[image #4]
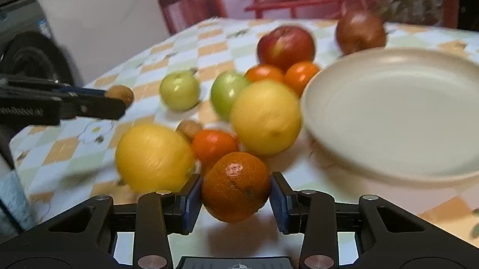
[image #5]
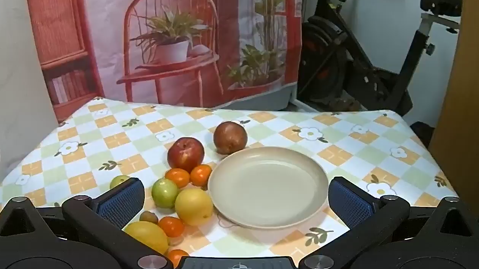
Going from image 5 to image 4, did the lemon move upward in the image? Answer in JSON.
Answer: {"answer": "yes"}
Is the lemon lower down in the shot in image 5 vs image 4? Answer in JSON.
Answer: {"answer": "yes"}
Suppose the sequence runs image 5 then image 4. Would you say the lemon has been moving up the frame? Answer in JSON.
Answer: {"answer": "yes"}
